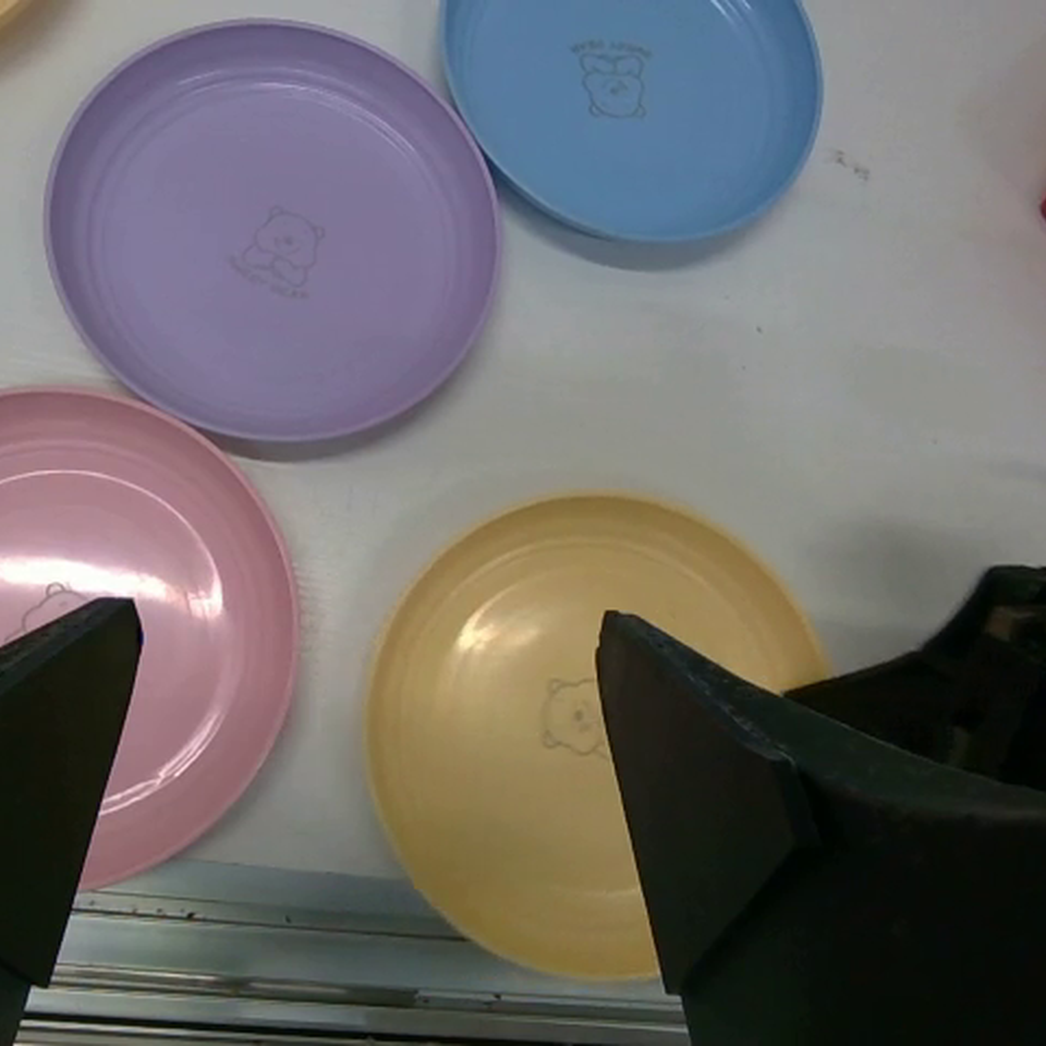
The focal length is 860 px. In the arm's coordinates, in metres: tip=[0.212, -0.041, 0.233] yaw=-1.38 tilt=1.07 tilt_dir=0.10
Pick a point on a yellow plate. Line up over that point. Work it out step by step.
Yellow plate: pixel (491, 774)
Spot straight below the gripper: (296, 661)
Error right in the picture ≈ 0.087 m
Error up in the picture ≈ -0.046 m
Picture right, in the arm's axes = (cos(yaw), sin(yaw)) = (cos(-1.38), sin(-1.38)) = (0.190, -0.982)
Picture up, in the arm's axes = (-sin(yaw), cos(yaw)) = (0.982, 0.190)
Move = error right × picture right + error up × picture up = 0.087 × (0.190, -0.982) + (-0.046) × (0.982, 0.190) = (-0.029, -0.094) m
Goal = tip + move = (0.212, -0.041) + (-0.029, -0.094) = (0.183, -0.135) m
Distance to move = √((-0.029)² + (-0.094)²) = 0.098 m
Already lined up (within 0.02 m)? 0.098 ≥ 0.02, so no
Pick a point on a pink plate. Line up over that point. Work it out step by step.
Pink plate: pixel (27, 502)
Spot straight below the gripper: (296, 661)
Error right in the picture ≈ -0.113 m
Error up in the picture ≈ 0.065 m
Picture right, in the arm's axes = (cos(yaw), sin(yaw)) = (cos(-1.38), sin(-1.38)) = (0.190, -0.982)
Picture up, in the arm's axes = (-sin(yaw), cos(yaw)) = (0.982, 0.190)
Move = error right × picture right + error up × picture up = -0.113 × (0.190, -0.982) + 0.065 × (0.982, 0.190) = (0.042, 0.123) m
Goal = tip + move = (0.212, -0.041) + (0.042, 0.123) = (0.254, 0.082) m
Distance to move = √(0.042² + 0.123²) = 0.130 m
Already lined up (within 0.02 m)? 0.130 ≥ 0.02, so no
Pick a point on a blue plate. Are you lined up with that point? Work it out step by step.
Blue plate: pixel (650, 120)
Spot straight below the gripper: (296, 661)
Error right in the picture ≈ 0.174 m
Error up in the picture ≈ 0.277 m
Picture right, in the arm's axes = (cos(yaw), sin(yaw)) = (cos(-1.38), sin(-1.38)) = (0.190, -0.982)
Picture up, in the arm's axes = (-sin(yaw), cos(yaw)) = (0.982, 0.190)
Move = error right × picture right + error up × picture up = 0.174 × (0.190, -0.982) + 0.277 × (0.982, 0.190) = (0.305, -0.118) m
Goal = tip + move = (0.212, -0.041) + (0.305, -0.118) = (0.517, -0.159) m
Distance to move = √(0.305² + (-0.118)²) = 0.327 m
Lined up (within 0.02 m)? 0.327 ≥ 0.02, so no
